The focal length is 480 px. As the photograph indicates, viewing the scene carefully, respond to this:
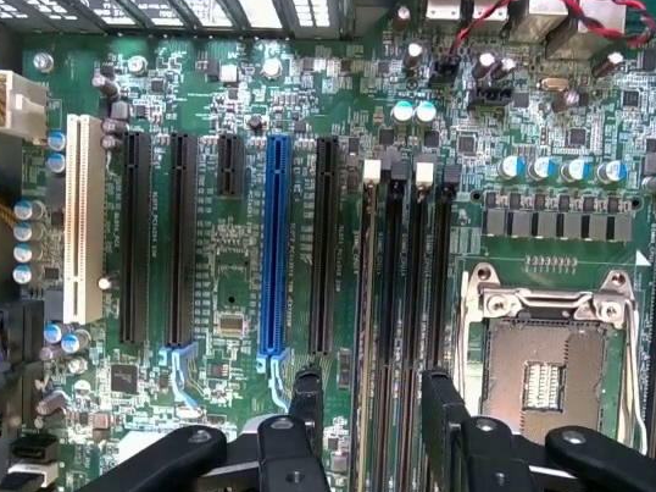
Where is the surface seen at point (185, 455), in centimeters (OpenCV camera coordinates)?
(-2.7, 4.0, 9.1)

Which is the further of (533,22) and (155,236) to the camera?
(155,236)

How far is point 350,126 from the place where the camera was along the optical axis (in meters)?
0.20

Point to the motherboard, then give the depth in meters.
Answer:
(226, 315), 0.209 meters

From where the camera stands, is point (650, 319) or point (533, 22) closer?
point (533, 22)

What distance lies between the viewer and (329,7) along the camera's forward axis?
17.2 centimetres

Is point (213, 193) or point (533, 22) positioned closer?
point (533, 22)

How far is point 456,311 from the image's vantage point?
0.20m

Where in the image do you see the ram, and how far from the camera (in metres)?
(367,341), 0.203 metres

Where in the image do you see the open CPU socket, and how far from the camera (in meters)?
[548,365], 0.200 meters

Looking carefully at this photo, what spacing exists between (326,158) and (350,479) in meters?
0.14

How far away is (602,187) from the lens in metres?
0.20

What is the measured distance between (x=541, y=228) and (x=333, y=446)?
0.13 meters

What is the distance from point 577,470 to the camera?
0.301 feet

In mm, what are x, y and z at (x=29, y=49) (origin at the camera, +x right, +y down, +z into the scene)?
(-129, -85, 208)

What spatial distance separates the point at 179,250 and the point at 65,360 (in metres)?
0.07

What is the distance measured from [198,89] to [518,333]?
17.1 centimetres

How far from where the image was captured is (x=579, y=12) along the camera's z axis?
0.543ft

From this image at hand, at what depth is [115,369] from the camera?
0.21 m

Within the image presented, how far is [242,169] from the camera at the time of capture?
0.666ft
